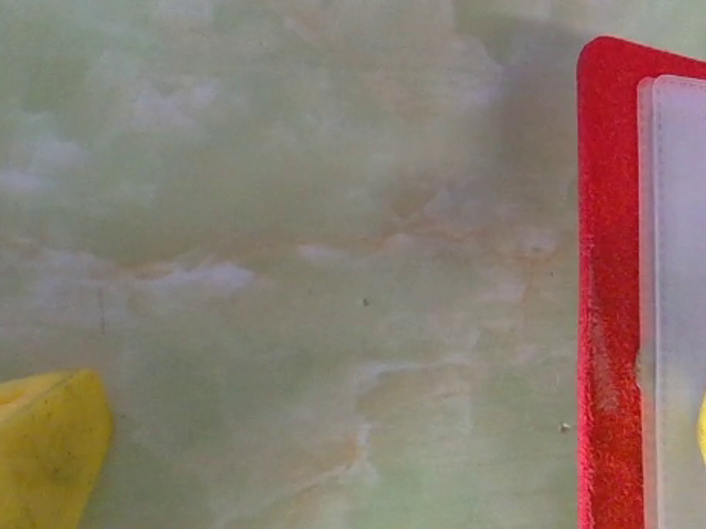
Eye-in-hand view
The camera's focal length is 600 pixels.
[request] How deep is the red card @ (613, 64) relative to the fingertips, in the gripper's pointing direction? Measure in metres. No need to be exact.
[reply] 0.05 m ahead.
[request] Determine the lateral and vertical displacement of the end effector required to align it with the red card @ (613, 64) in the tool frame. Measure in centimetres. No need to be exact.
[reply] It's 4 cm right and 3 cm up in the gripper's frame.
